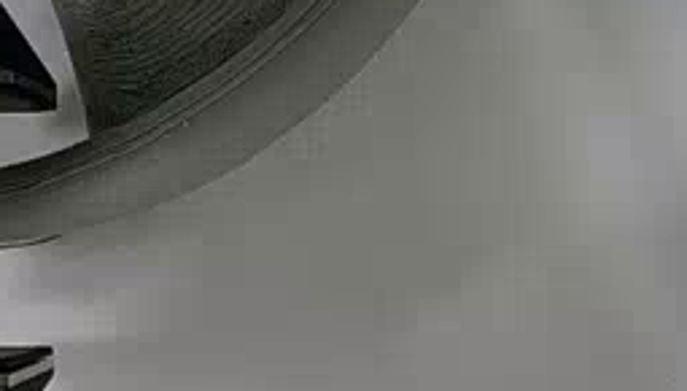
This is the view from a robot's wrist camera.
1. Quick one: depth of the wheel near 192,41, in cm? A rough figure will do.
approx. 16 centimetres
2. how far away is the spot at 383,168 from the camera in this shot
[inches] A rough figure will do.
approx. 6 inches
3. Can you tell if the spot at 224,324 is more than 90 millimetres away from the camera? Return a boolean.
true
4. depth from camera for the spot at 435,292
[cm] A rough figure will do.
approx. 16 centimetres
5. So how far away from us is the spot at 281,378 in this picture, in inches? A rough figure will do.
approx. 6 inches
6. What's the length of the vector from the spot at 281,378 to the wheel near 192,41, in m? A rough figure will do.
approx. 0.10 metres
